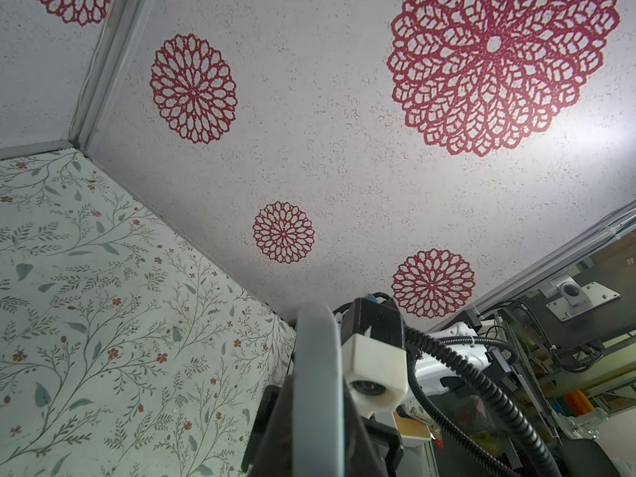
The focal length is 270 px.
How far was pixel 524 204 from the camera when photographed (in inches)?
24.08

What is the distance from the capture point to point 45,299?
414mm

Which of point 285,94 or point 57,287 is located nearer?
point 57,287

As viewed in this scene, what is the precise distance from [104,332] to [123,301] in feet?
0.210

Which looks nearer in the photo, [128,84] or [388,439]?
[388,439]

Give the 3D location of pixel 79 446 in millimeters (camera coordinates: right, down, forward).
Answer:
(-312, 256, 347)

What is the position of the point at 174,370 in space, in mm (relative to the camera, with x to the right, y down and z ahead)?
(-260, 223, 481)

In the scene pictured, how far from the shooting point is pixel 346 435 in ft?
0.217

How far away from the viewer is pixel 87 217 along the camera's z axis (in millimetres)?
544

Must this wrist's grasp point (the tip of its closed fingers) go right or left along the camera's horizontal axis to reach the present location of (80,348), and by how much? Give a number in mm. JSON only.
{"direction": "left", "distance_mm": 366}

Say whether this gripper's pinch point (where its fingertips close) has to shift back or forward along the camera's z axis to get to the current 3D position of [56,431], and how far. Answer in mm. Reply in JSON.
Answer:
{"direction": "forward", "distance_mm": 246}

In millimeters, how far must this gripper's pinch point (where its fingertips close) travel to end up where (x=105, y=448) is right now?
450

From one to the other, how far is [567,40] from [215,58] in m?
0.678

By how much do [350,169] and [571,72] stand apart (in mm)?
439

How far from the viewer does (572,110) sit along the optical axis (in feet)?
1.732

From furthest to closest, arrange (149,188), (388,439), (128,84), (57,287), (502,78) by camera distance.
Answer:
(149,188) → (128,84) → (502,78) → (57,287) → (388,439)

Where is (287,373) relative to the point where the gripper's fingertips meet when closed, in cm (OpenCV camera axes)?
(-7.3, 25.9, 56.0)

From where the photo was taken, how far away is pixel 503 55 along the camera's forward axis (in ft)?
1.662

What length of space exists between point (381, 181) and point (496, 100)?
0.264 m

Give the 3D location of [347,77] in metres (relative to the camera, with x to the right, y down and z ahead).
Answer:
(0.060, -0.314, 0.553)

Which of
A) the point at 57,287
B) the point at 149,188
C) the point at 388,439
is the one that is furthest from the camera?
the point at 149,188

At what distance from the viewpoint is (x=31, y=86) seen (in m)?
0.506

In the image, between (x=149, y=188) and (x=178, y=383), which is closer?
(x=178, y=383)

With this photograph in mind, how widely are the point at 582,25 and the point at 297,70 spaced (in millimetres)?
519

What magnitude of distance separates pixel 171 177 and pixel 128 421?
51.9 centimetres

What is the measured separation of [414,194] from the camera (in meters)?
0.635

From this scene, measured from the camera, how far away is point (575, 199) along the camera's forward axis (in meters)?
0.594
